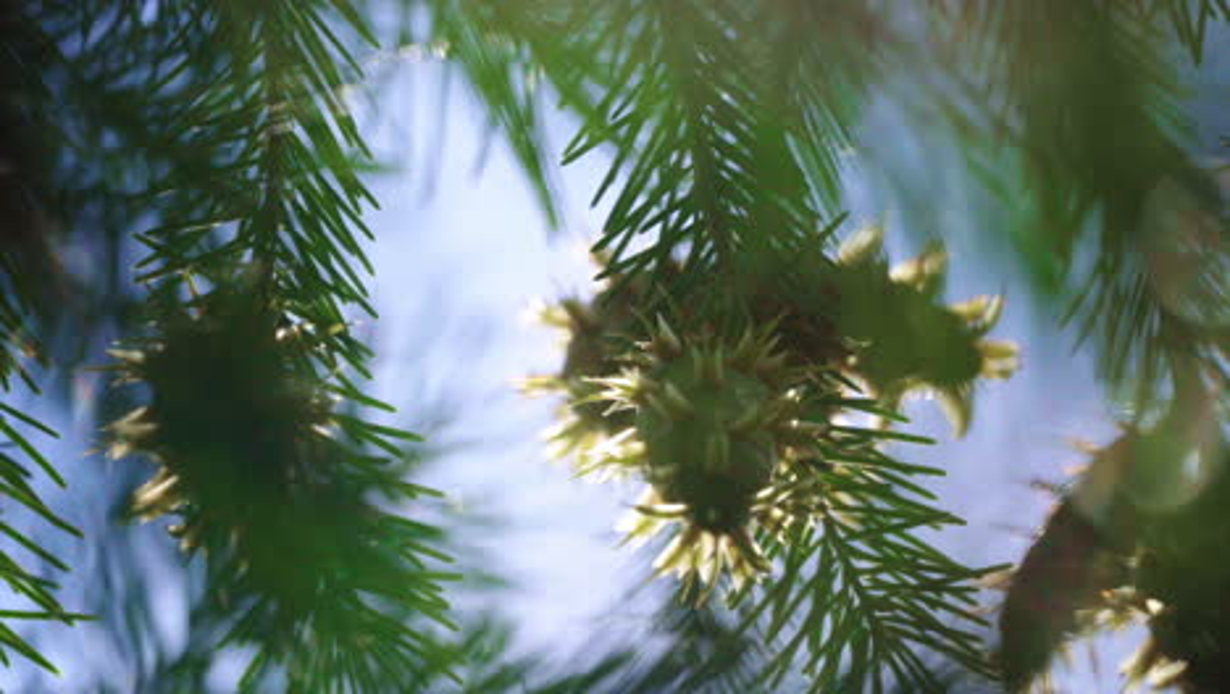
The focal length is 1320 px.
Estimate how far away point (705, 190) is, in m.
0.27
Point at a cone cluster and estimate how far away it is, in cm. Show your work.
Position in the image: (755, 393)
Endpoints: (561, 456), (997, 308)
Size in the image = sqrt((997 - 561)^2 + (456 - 308)^2) = 460 px
Real size: about 8.9 cm
Depth = focal length * real size / size in the image = 1320 * 8.9 / 460 = 25.5 cm
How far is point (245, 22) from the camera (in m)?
0.27
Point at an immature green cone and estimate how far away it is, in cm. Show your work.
Position in the image: (703, 442)
Endpoints: (703, 337), (703, 579)
Size in the image = 579 - 337 = 242 px
Real size: about 4.5 cm
Depth = focal length * real size / size in the image = 1320 * 4.5 / 242 = 24.5 cm
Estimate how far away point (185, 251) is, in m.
0.27
